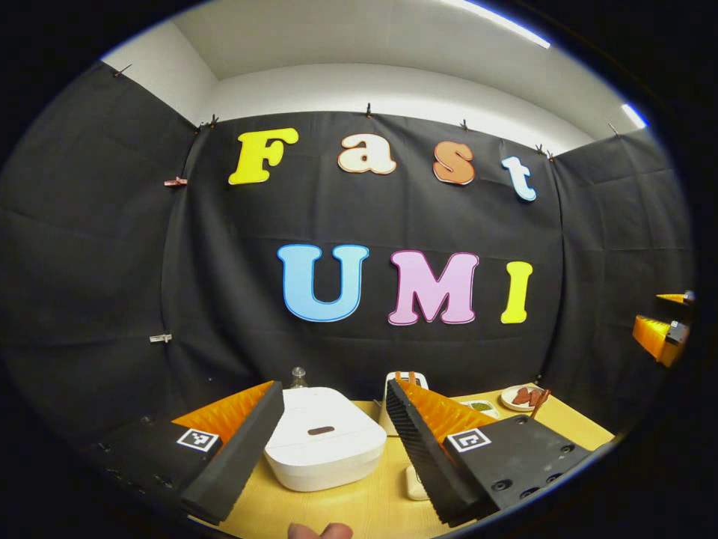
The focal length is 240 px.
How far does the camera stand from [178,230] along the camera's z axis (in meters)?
0.787

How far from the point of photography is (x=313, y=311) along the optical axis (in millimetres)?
837

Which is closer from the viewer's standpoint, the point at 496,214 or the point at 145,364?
the point at 145,364

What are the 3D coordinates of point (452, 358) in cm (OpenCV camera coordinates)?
(37.9, 39.2, 84.4)

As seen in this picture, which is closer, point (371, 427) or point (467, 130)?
point (371, 427)

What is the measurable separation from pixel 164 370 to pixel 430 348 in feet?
3.626

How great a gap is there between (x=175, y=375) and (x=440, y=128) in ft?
5.770

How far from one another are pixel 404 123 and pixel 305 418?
1.267 m

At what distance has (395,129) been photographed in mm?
905

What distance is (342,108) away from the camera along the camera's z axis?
2.971ft

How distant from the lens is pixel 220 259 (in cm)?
80.7

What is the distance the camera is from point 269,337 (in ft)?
2.662

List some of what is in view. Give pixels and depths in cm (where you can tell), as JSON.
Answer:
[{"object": "yellow table", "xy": [345, 509]}, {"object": "white rice cooker", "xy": [321, 448], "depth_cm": 30.1}]

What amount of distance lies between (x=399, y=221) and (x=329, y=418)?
762 mm

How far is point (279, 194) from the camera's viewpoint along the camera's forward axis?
0.851 metres

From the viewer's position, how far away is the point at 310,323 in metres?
0.833

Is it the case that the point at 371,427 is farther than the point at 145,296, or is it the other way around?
the point at 145,296

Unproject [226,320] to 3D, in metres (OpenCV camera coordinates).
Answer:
(-0.506, 0.221, 0.799)
